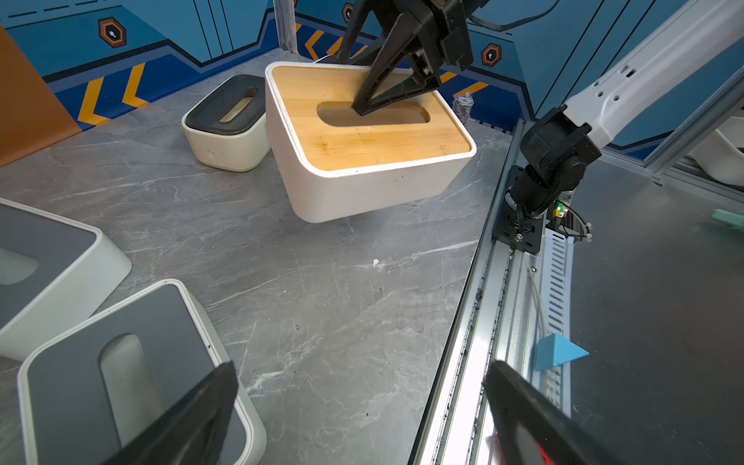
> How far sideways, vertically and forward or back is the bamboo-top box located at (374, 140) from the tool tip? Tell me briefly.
Estimate: 0.9 cm right, 5.3 cm up and 15.2 cm forward.
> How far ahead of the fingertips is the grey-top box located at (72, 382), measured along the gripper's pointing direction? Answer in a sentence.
I'd say 7.0 cm.
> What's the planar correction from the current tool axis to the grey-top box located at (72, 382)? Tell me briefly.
23.1 cm left and 10.7 cm down, roughly.
